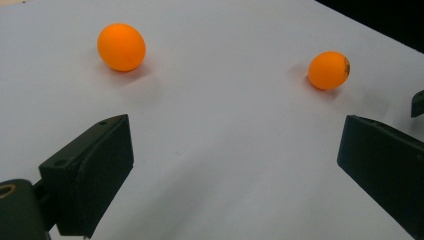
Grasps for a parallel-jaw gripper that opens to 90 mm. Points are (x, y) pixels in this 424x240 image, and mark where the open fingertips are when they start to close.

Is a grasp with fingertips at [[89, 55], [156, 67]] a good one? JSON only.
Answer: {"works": true}

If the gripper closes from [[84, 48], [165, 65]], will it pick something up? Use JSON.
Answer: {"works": true}

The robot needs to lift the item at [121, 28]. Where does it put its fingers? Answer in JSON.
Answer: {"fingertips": [[72, 56], [171, 64]]}

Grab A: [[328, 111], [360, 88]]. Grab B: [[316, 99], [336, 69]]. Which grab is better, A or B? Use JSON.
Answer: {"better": "B", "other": "misses"}

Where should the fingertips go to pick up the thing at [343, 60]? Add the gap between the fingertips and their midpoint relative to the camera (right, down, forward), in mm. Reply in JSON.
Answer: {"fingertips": [[294, 63], [347, 100]], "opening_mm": 68, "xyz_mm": [117, -42, 235]}

